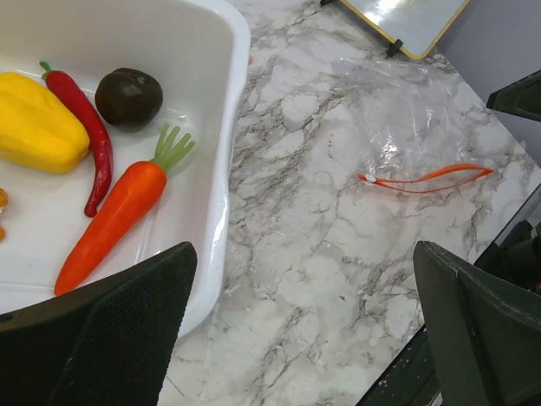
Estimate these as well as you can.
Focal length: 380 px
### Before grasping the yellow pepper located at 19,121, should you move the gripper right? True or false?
False

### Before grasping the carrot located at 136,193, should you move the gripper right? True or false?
False

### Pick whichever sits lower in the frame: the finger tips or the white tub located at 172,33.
The finger tips

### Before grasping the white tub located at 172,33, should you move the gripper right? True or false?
False

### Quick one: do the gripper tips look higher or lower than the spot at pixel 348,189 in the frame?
Lower

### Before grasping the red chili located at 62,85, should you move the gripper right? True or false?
False

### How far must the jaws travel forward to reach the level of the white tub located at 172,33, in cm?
28.3 centimetres

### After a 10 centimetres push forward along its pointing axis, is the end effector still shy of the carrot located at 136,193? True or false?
True

